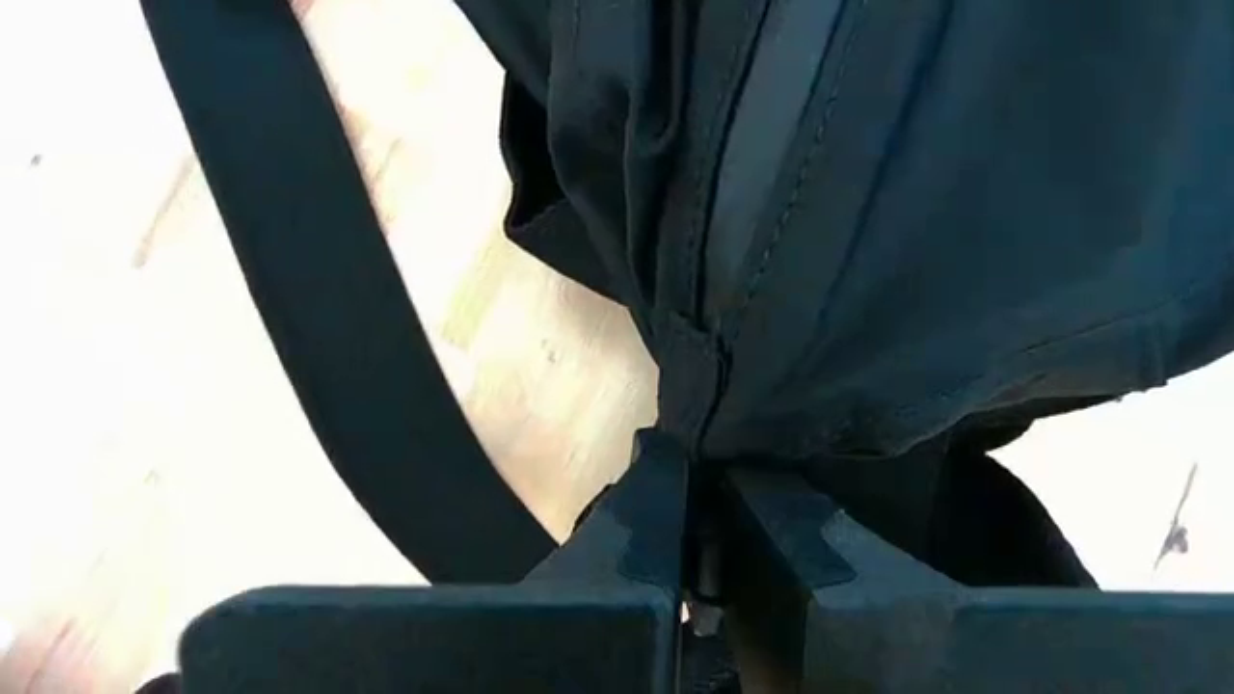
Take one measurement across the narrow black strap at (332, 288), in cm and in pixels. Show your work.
Physical size: about 4.7 cm
Edge pixels: (265, 321), (392, 259)
Size in the image = sqrt((392 - 265)^2 + (321 - 259)^2) = 141 px
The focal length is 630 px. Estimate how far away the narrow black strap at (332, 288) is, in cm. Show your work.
Depth = focal length * physical size / size in the image = 630 * 4.7 / 141 = 21.0 cm
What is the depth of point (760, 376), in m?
0.091
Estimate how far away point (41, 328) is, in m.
0.226
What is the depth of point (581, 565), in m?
0.061
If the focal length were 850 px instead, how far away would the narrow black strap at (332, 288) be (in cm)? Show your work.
Depth = focal length * physical size / size in the image = 850 * 4.7 / 141 = 28.3 cm
